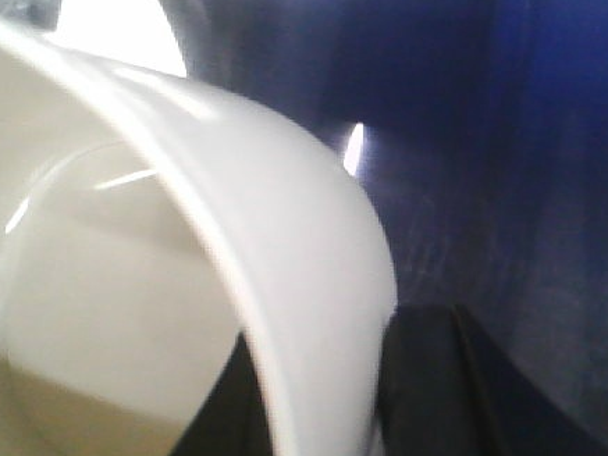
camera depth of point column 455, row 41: 0.454 metres
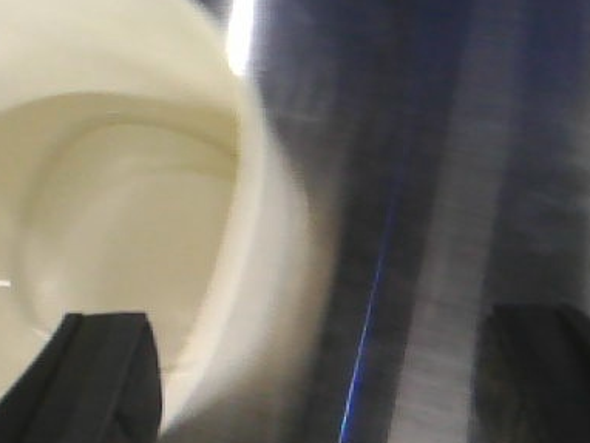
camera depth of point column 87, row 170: 0.307 metres
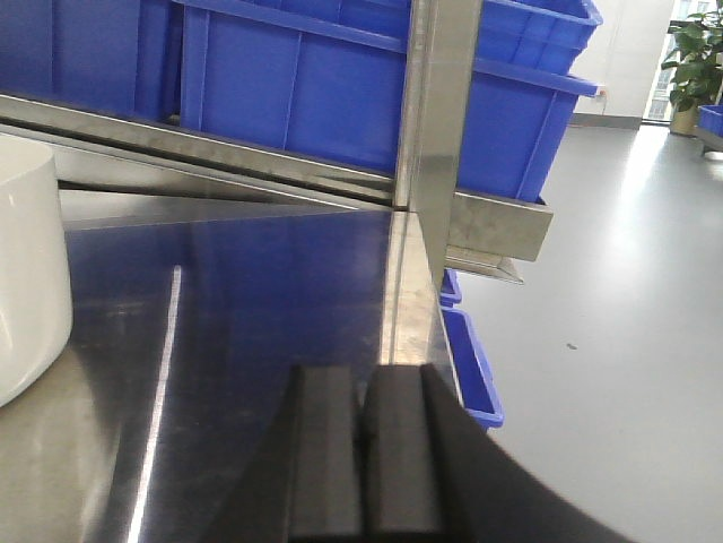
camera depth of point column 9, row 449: 0.254 metres
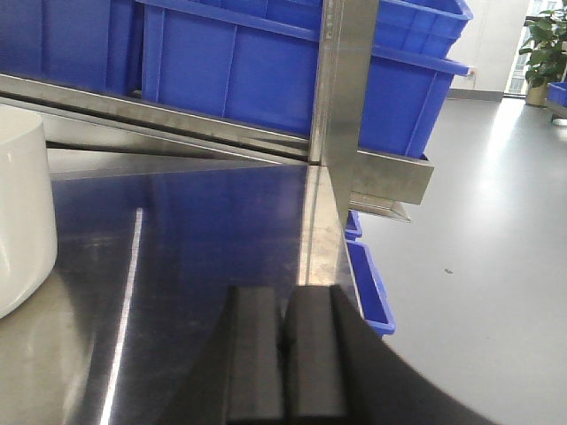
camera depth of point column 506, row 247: 2.099 metres
